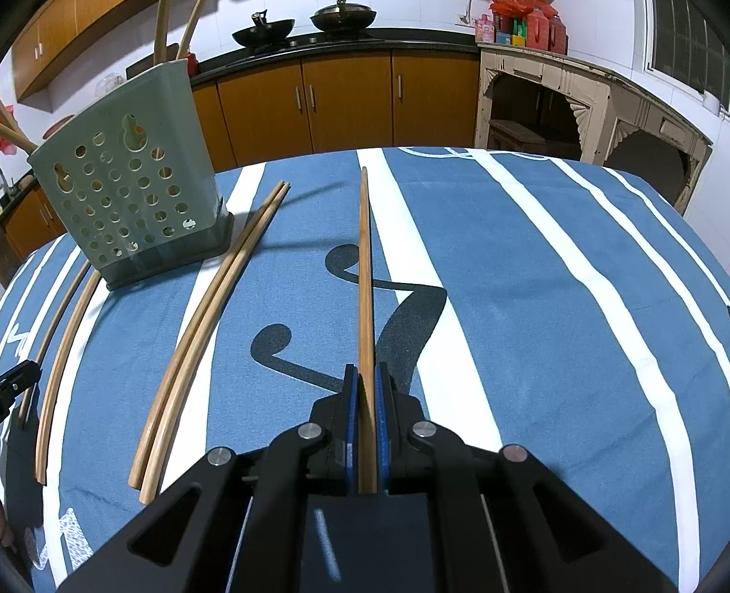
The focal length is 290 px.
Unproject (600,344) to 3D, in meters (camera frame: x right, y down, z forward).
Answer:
(0.138, 0.028, 0.129)

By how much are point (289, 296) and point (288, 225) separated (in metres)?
0.07

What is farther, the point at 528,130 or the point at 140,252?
the point at 528,130

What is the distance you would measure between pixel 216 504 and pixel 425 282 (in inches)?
5.87

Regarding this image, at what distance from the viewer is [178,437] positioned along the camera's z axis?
0.11m

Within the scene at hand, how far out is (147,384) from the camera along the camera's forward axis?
0.418 feet

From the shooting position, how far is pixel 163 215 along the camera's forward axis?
16.0 cm

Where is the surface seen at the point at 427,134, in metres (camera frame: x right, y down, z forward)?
(0.294, -0.770, 1.221)

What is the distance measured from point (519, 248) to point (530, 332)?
0.07 m

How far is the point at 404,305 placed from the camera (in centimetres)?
15.7

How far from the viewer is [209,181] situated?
0.584ft

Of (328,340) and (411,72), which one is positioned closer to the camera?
(328,340)

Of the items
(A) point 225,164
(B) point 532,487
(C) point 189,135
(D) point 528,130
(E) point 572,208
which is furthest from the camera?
(A) point 225,164

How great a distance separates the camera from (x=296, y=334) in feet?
0.48

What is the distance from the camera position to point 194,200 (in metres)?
0.16

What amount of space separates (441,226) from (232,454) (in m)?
0.19

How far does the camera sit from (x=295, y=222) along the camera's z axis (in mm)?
215

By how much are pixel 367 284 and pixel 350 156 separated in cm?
19.7

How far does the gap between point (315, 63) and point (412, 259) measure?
3.961 ft

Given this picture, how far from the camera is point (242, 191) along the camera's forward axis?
0.26 metres

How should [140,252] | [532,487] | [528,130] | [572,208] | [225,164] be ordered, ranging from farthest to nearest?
[225,164] > [528,130] > [572,208] > [140,252] > [532,487]

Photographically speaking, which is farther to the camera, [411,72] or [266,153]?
[266,153]

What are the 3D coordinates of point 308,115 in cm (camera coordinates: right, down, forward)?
(-24.6, -79.2, 109.1)
